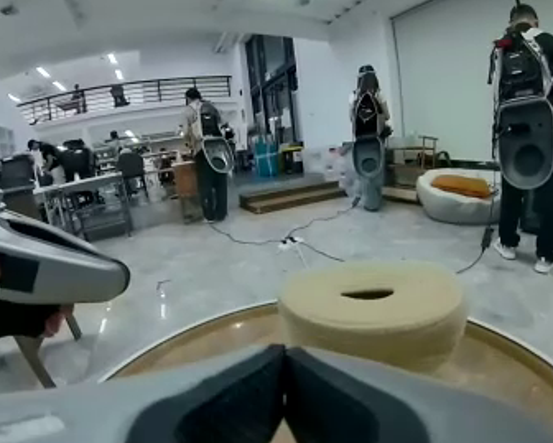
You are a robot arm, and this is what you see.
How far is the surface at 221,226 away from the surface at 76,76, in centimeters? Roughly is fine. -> Approx. 914 cm
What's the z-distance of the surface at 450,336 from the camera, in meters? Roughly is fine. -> Approx. 0.21 m
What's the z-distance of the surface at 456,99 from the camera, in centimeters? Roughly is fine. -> Approx. 260 cm
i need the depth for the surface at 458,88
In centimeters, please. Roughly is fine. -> Approx. 253 cm
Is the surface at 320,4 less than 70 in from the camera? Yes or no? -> No
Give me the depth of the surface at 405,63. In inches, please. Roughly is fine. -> Approx. 122 in
